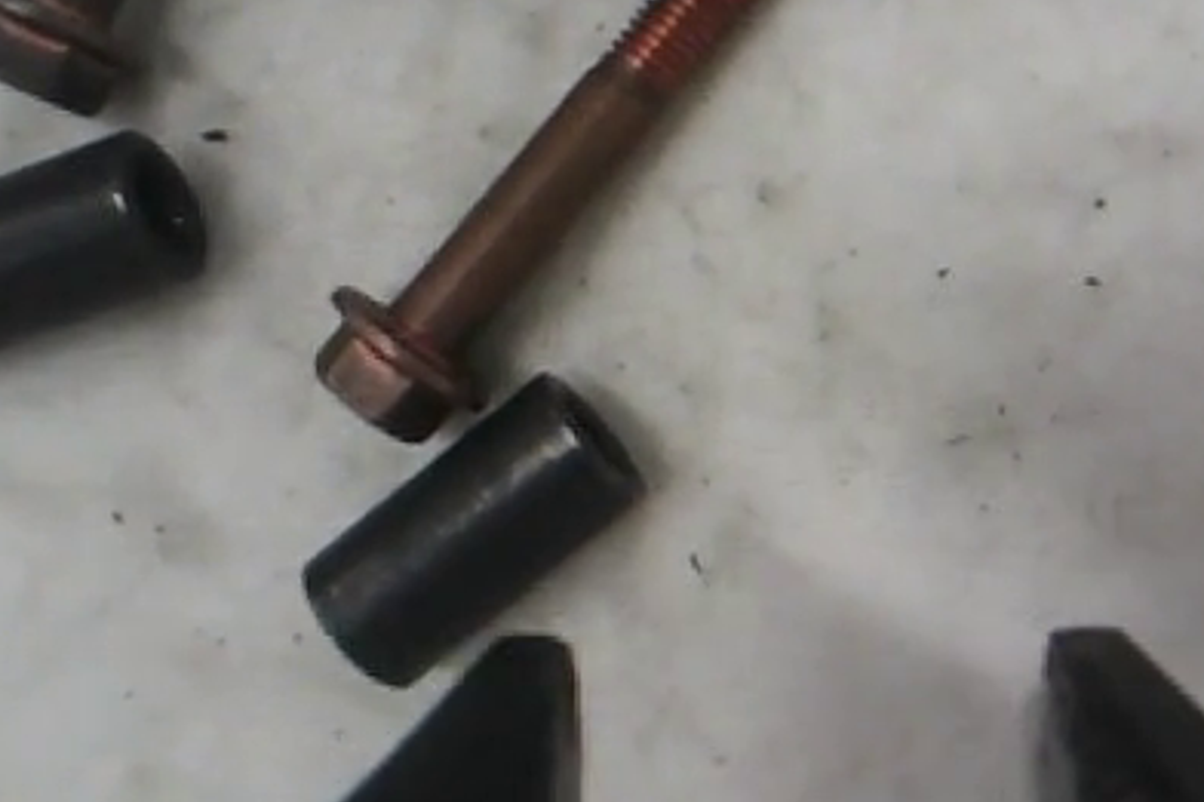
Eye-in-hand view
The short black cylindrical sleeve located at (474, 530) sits 6 in from the camera.
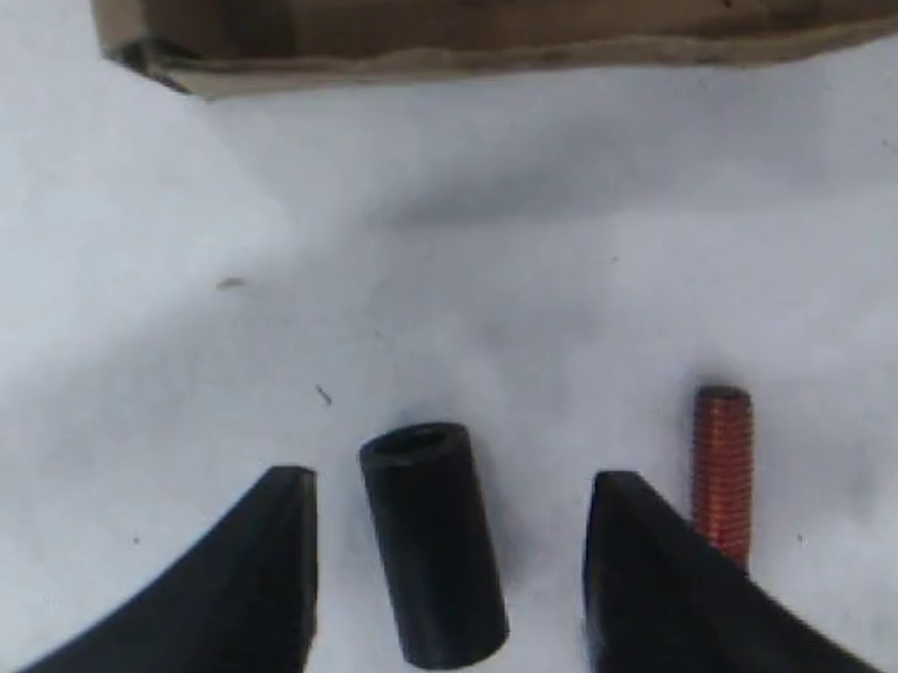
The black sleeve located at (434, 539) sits 5 in from the camera.
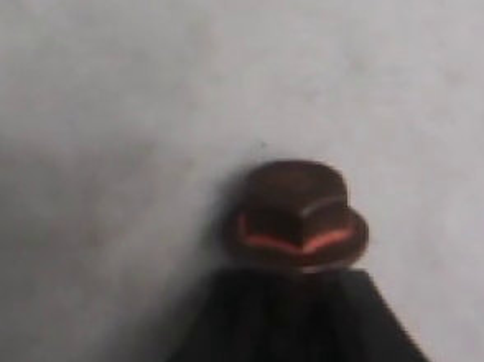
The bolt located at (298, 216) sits 4 in from the camera.
